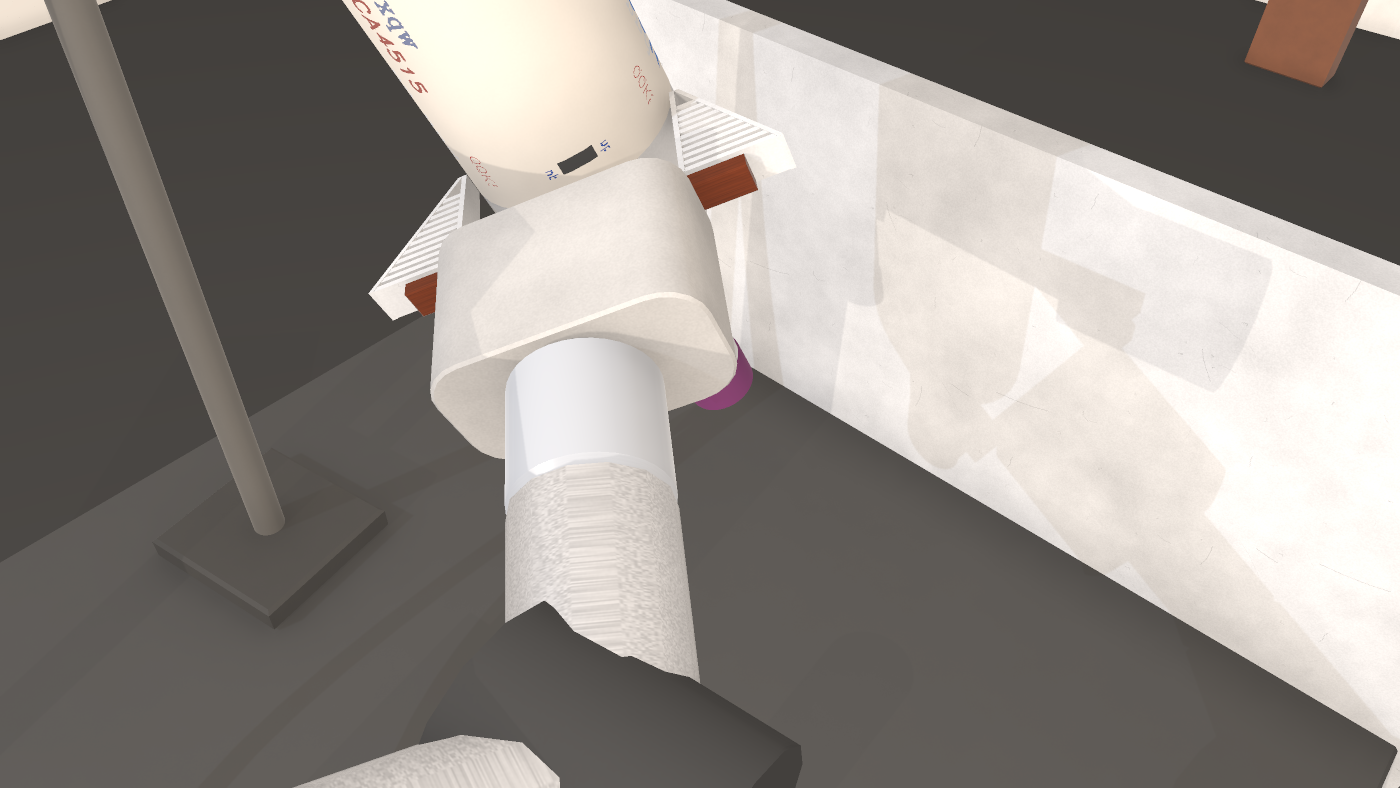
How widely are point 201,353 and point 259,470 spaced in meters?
0.08

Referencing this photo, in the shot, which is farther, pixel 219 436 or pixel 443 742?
pixel 219 436

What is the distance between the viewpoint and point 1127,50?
98.40 inches

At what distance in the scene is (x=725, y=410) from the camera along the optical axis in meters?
0.66

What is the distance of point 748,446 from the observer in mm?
643

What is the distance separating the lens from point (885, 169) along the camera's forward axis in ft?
1.77

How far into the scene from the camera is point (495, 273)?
0.31m

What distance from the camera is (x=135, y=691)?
1.695ft

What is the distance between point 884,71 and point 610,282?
29.0 cm

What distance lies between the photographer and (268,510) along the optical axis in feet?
1.83

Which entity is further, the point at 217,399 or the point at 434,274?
the point at 217,399

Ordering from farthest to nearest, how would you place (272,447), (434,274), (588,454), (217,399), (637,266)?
(272,447) > (217,399) > (434,274) > (637,266) > (588,454)

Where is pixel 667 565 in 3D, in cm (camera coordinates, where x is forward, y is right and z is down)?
(25.1, -0.7, 3.9)

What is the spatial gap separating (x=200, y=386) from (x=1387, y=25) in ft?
9.56

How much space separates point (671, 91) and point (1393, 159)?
231.9cm

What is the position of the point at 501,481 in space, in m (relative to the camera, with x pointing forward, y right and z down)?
(0.618, -0.112, 0.049)

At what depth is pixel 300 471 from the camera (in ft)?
1.97

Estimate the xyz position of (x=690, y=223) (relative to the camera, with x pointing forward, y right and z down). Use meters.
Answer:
(0.307, -0.003, -0.048)

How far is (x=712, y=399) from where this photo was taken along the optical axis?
476mm

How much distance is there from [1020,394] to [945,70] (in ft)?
6.62

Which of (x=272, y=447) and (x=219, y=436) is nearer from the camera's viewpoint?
(x=219, y=436)

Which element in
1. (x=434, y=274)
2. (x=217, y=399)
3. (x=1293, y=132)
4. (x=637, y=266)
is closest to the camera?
(x=637, y=266)

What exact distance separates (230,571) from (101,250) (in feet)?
5.10
